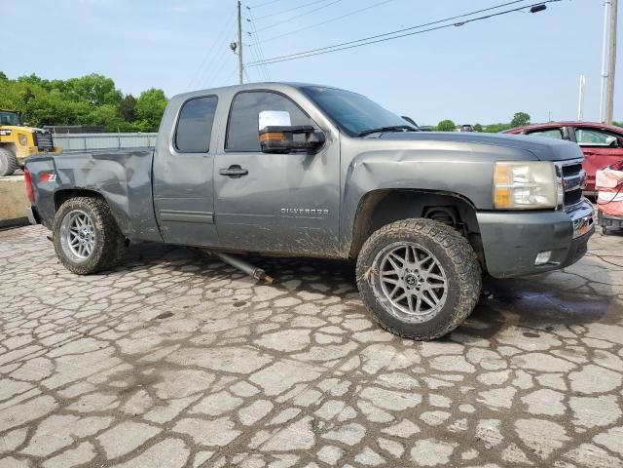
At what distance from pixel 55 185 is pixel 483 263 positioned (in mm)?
4434

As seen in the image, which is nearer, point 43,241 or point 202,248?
point 202,248

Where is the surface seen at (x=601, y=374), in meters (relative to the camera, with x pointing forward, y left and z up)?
(2.68, -1.62, -0.79)

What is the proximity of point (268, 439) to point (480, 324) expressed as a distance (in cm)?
193

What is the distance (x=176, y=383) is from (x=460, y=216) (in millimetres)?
2123

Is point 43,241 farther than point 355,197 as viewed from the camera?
Yes

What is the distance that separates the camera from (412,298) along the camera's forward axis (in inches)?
129

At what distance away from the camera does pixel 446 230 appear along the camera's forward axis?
3115 millimetres

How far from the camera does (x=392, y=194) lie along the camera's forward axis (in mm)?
3473

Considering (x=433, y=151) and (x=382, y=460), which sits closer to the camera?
(x=382, y=460)

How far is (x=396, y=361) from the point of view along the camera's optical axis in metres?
2.93

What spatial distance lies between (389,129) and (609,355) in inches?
88.4

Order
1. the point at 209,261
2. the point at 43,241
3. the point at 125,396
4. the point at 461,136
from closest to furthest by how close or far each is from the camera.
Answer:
the point at 125,396 → the point at 461,136 → the point at 209,261 → the point at 43,241

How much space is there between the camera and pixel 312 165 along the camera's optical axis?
11.6 feet

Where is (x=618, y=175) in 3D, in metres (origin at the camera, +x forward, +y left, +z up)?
(6.07, -3.89, 0.75)

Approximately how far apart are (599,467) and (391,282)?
160cm

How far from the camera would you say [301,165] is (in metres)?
3.59

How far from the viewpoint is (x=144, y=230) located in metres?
4.60

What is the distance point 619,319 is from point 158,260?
4683mm

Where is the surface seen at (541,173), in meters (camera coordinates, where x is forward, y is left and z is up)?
(2.90, -1.39, 0.37)

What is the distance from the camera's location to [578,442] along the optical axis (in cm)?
211

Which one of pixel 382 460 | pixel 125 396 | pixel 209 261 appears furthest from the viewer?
pixel 209 261

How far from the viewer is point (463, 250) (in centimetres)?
304
